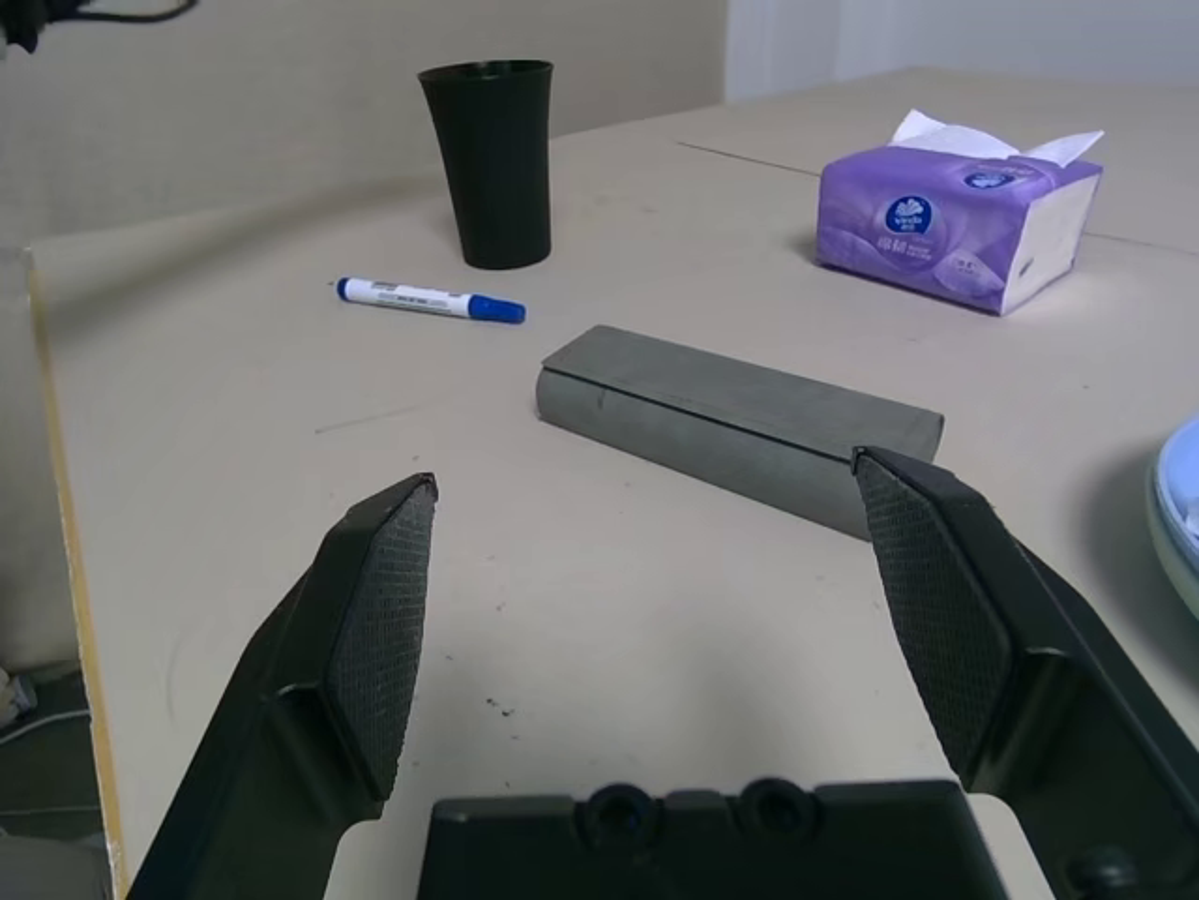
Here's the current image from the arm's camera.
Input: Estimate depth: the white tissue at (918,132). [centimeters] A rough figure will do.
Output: 46 cm.
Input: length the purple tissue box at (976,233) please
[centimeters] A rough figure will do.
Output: 14 cm, roughly.
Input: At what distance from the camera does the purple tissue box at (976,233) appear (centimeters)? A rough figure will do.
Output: 38 cm, roughly.
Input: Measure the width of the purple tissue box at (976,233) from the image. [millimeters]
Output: Best guess: 78 mm.
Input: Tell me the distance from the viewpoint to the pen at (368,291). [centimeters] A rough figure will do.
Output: That's 45 cm.
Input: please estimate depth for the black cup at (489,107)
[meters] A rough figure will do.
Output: It's 0.44 m away.
